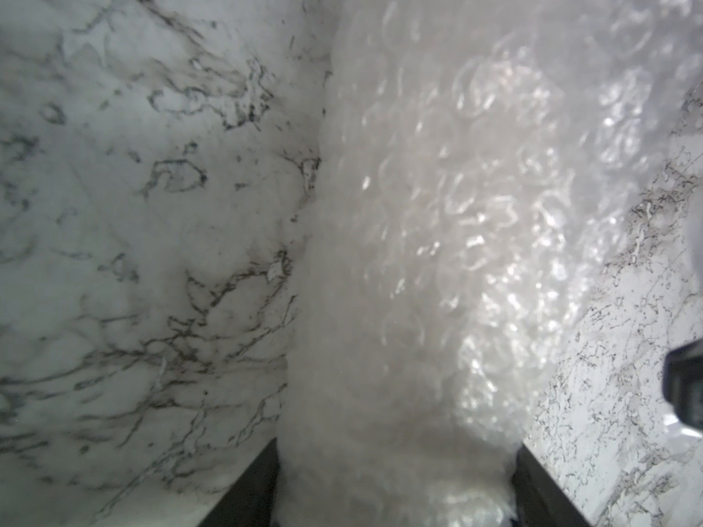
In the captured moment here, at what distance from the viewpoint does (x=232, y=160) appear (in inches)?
3.81

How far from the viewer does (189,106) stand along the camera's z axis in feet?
0.301

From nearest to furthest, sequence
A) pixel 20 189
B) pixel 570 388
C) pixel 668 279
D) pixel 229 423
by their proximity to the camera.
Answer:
pixel 20 189
pixel 229 423
pixel 570 388
pixel 668 279

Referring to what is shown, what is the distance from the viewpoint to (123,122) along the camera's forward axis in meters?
0.088

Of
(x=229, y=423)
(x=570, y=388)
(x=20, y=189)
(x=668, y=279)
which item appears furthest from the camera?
(x=668, y=279)

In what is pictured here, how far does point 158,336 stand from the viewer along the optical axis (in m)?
0.096

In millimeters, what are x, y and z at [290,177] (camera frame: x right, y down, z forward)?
(-18, -25, 103)

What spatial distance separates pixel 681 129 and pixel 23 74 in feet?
0.937

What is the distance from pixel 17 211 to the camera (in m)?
0.083

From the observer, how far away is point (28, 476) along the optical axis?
0.295 feet

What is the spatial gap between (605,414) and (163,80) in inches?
10.01

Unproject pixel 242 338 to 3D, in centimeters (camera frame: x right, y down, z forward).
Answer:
(-3.3, 2.2, 10.4)

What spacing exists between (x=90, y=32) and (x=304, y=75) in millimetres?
50

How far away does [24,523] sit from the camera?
9.1cm

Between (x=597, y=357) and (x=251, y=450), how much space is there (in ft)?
0.601

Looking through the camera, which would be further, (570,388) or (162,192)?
(570,388)

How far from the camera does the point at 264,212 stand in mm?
102

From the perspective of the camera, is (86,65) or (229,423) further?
(229,423)

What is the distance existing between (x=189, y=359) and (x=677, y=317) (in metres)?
0.284

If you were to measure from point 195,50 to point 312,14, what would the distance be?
3.5 centimetres

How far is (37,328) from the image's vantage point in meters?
0.087

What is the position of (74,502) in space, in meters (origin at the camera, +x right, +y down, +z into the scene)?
(-0.073, 0.060, 0.094)

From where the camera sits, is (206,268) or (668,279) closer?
(206,268)
